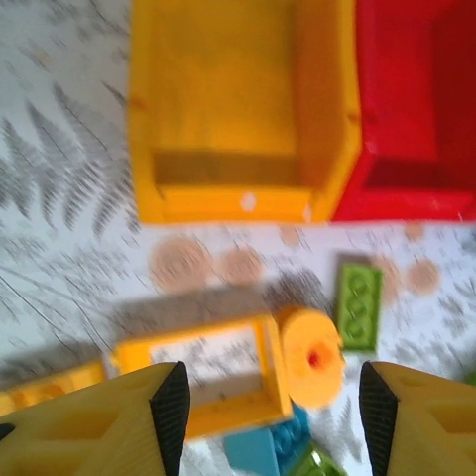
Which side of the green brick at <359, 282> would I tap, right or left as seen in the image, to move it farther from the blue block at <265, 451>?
left
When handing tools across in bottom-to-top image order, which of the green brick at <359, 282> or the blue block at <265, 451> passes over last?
the green brick
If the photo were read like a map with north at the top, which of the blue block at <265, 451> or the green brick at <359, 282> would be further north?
the green brick
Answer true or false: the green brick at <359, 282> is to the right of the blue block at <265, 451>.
true
